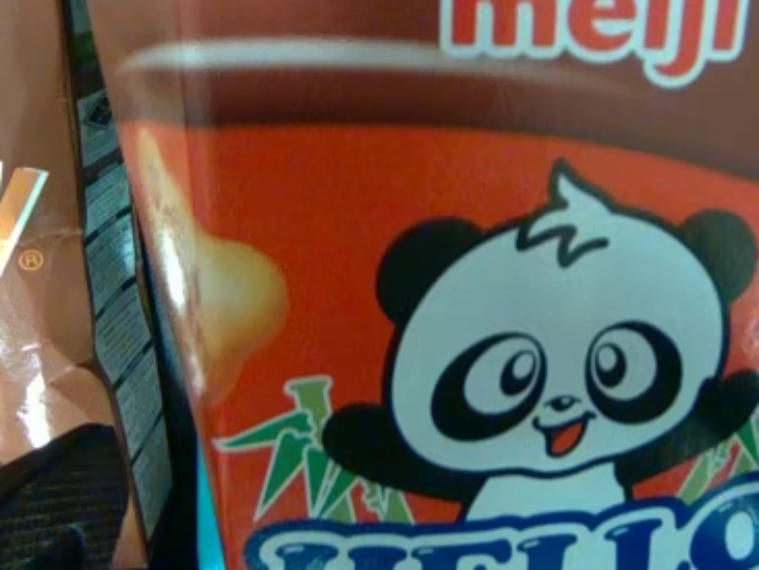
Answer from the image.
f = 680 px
horizontal and vertical TCP correction for the Hello Panda box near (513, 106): right by 0.8cm, then up by 5.8cm
the Hello Panda box depth: 4.9cm
